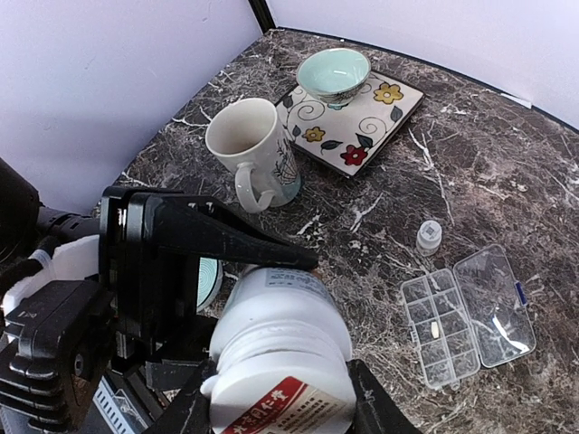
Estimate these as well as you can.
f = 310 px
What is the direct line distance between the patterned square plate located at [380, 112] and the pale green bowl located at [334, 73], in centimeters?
10.3 centimeters
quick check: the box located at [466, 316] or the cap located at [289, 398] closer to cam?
the cap
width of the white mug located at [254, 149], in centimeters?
8.1 centimeters
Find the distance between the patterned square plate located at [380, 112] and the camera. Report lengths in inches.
17.9 inches
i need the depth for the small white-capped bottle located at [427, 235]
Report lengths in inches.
12.4 inches
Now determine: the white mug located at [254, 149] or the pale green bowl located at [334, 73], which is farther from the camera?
the pale green bowl
